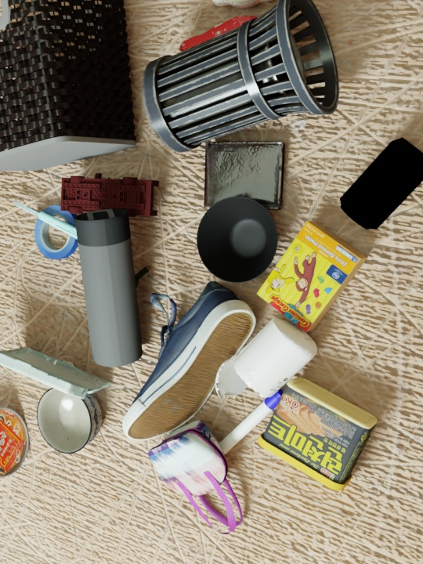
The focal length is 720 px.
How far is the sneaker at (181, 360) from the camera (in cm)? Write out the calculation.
Edge pixels: (233, 292), (132, 438)
Actual span parallel to the image plane: about 27.7 cm
Span in pixels = sqrt((233 - 132)^2 + (438 - 292)^2) = 178 px
Depth = focal length * actual span / span in pixels = 720 * 27.7 / 178 = 112.0 cm
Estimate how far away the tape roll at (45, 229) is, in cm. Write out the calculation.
Edge pixels: (55, 205), (55, 259)
Actual span parallel to the image plane: about 9.5 cm
Span in pixels = 259 - 205 = 54 px
Depth = focal length * actual span / span in pixels = 720 * 9.5 / 54 = 126.7 cm
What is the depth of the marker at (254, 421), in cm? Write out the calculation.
Edge pixels: (221, 450), (282, 392)
Actual span parallel to the image plane: about 12.7 cm
Span in pixels = sqrt((282 - 221)^2 + (450 - 392)^2) = 84 px
Depth = focal length * actual span / span in pixels = 720 * 12.7 / 84 = 108.9 cm
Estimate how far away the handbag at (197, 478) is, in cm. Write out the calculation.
Edge pixels: (173, 430), (233, 531)
Actual span parallel to the image plane: about 18.1 cm
Span in pixels = sqrt((233 - 173)^2 + (531 - 430)^2) = 117 px
Depth = focal length * actual span / span in pixels = 720 * 18.1 / 117 = 111.4 cm
